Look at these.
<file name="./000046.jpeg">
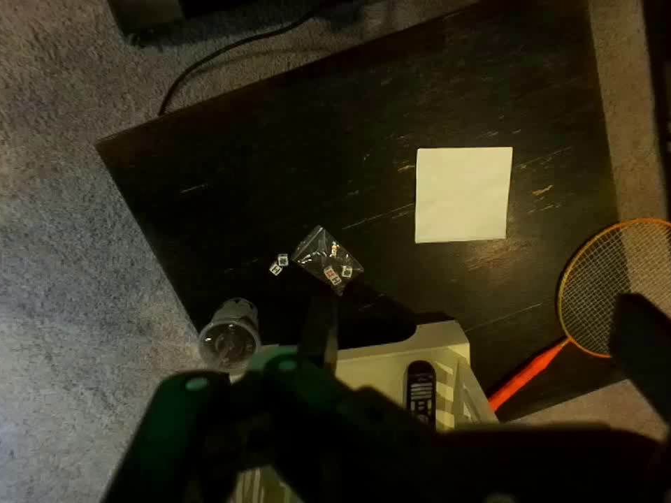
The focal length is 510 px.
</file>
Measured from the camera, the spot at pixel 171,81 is 114.5 cm away.
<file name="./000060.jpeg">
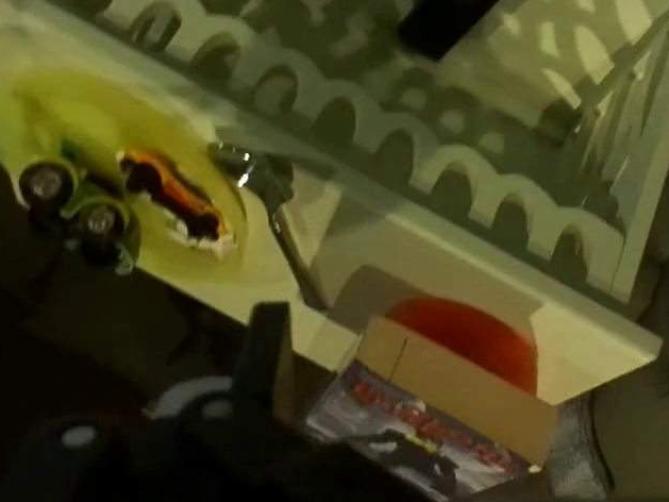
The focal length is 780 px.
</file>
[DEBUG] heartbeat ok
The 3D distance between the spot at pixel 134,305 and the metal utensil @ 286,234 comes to 201.2 cm.
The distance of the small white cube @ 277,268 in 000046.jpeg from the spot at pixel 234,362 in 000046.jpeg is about 17.5 cm.
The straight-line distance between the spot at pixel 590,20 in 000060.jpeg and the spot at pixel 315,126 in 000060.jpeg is 33.5 cm.
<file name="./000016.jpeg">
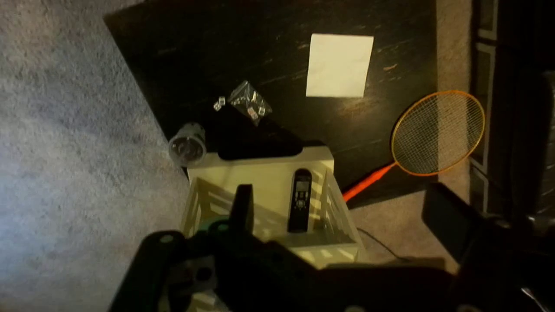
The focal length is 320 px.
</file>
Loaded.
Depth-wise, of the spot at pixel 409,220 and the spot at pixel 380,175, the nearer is the spot at pixel 380,175.
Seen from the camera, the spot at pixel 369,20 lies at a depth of 80.2 cm.
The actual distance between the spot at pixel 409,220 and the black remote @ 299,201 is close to 109.6 cm.
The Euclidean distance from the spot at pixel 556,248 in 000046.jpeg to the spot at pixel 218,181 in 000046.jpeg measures 60.7 cm.
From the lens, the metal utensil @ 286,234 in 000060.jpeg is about 47.9 cm away.
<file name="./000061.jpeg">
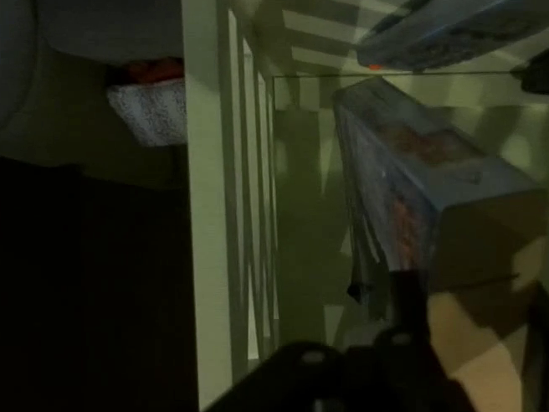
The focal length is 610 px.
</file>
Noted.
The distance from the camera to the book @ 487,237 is 13.5 cm.
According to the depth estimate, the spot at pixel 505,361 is 14.8 cm from the camera.
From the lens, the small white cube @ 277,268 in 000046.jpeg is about 90.1 cm away.
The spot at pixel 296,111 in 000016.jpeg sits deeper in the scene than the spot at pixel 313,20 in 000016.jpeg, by 12.1 cm.
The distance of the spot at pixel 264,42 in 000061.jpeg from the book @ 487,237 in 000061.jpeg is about 24.9 cm.
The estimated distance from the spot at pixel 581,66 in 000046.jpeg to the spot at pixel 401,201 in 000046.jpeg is 36.4 cm.
